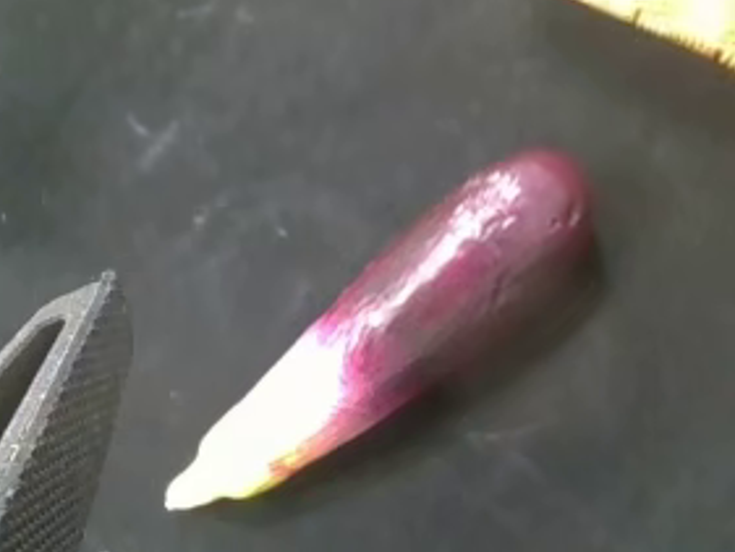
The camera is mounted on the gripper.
Q1. So how long's the eggplant?
(A) 93 mm
(B) 288 mm
(C) 164 mm
(D) 53 mm
A1. C

Q2. how wide would u say the eggplant is
(A) 7 mm
(B) 40 mm
(C) 22 mm
(D) 12 mm
A2. B

Q3. How far away does the eggplant sit from the point where this was shot?
(A) 64 mm
(B) 128 mm
(C) 257 mm
(D) 517 mm
A3. C

